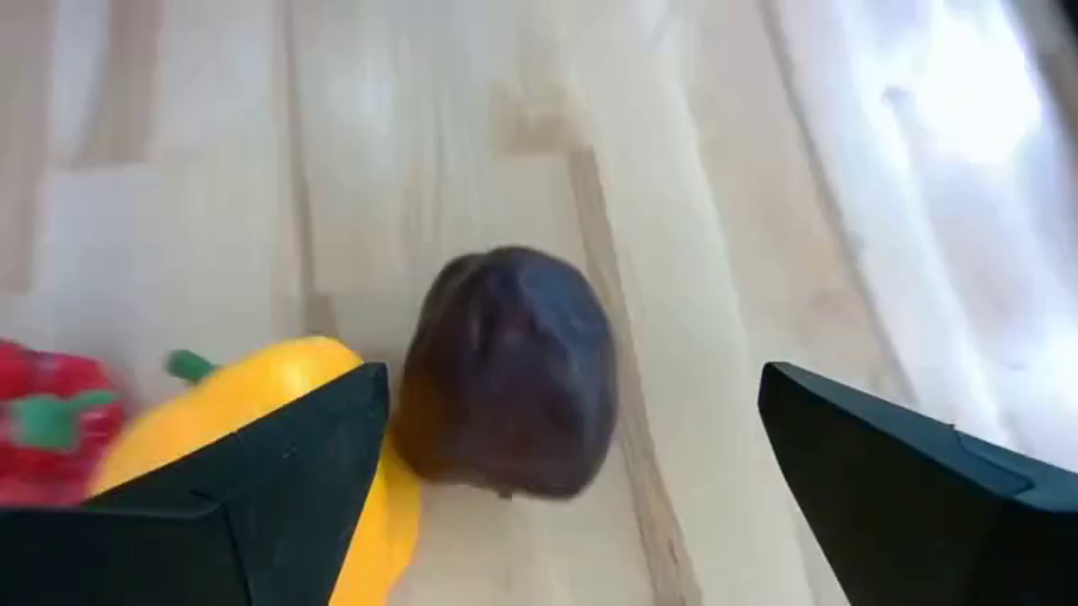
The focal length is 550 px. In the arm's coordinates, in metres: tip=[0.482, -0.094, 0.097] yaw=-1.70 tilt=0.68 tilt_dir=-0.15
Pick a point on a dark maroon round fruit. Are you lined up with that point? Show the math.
Dark maroon round fruit: at (507, 409)
Where the gripper would land, going straight down: (575, 418)
Offset right in the image: about -0.016 m
Offset up in the image: about 0.002 m
Image right, in the arm's axes = (cos(yaw), sin(yaw)) = (cos(-1.70), sin(-1.70)) = (-0.129, -0.992)
Image up, in the arm's axes = (-sin(yaw), cos(yaw)) = (0.992, -0.129)
Move = offset right * image right + offset up * image up = -0.016 * (-0.129, -0.992) + 0.002 * (0.992, -0.129) = (0.004, 0.016) m
New position = tip + move = (0.482, -0.094) + (0.004, 0.016) = (0.486, -0.078) m
Length of the move = sqrt(0.004^2 + 0.016^2) = 0.016 m
Lined up (within 0.02 m)? 0.016 < 0.02, so yes
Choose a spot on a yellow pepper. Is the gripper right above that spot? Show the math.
Yellow pepper: at (248, 388)
Where the gripper would land, going straight down: (575, 418)
Offset right in the image: about -0.078 m
Offset up in the image: about 0.006 m
Image right, in the arm's axes = (cos(yaw), sin(yaw)) = (cos(-1.70), sin(-1.70)) = (-0.129, -0.992)
Image up, in the arm's axes = (-sin(yaw), cos(yaw)) = (0.992, -0.129)
Move = offset right * image right + offset up * image up = -0.078 * (-0.129, -0.992) + 0.006 * (0.992, -0.129) = (0.016, 0.077) m
New position = tip + move = (0.482, -0.094) + (0.016, 0.077) = (0.498, -0.017) m
Length of the move = sqrt(0.016^2 + 0.077^2) = 0.079 m
Lined up (within 0.02 m)? 0.079 >= 0.02, so no
